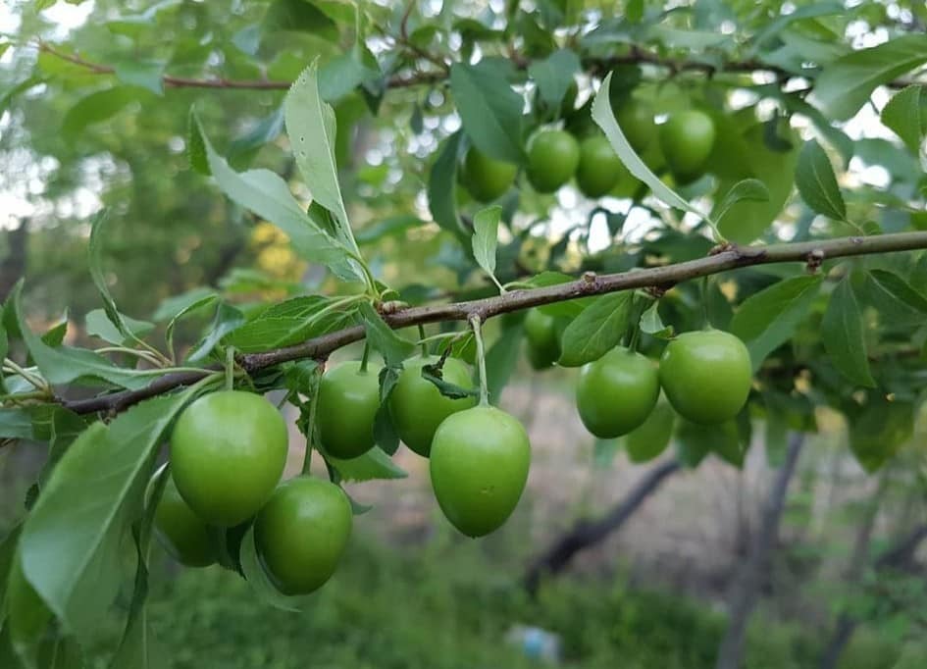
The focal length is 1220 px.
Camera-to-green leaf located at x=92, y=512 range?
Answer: ~27.8 centimetres
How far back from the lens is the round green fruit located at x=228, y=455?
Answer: ~29.1 centimetres
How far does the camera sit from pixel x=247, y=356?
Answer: ~32.4 centimetres
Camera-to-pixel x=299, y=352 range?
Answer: ~32.6 centimetres
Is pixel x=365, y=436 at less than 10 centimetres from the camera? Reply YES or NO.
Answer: NO
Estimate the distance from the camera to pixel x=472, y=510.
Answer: ~30.9 centimetres
